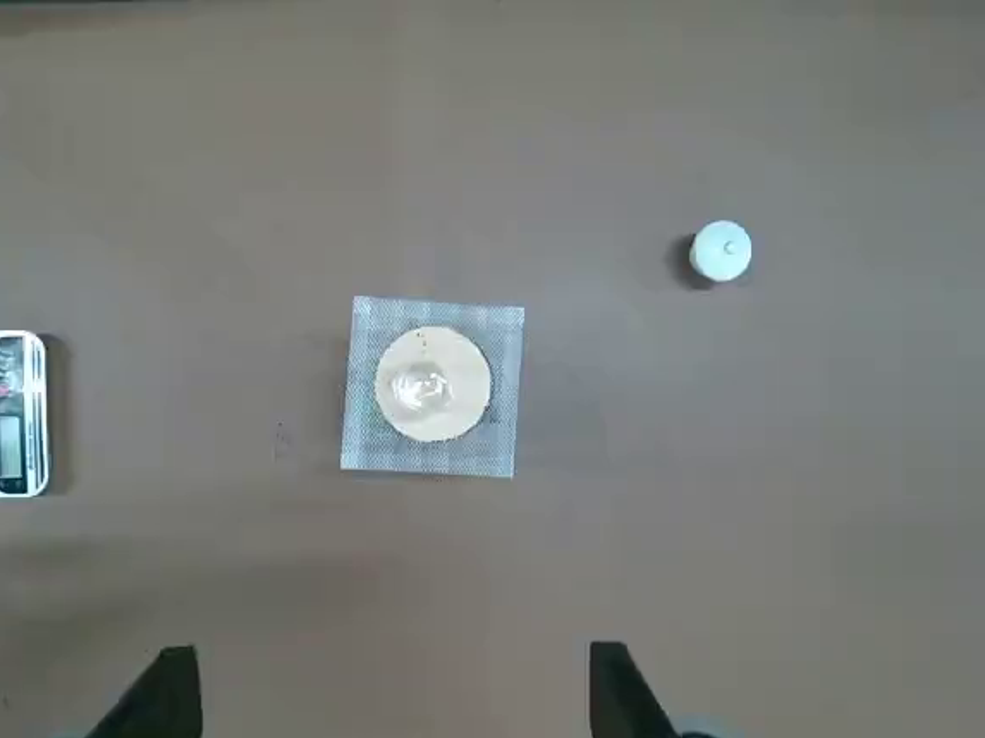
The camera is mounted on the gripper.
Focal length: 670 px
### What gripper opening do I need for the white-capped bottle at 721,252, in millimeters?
54 mm

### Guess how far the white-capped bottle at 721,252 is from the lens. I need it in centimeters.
57.2 cm

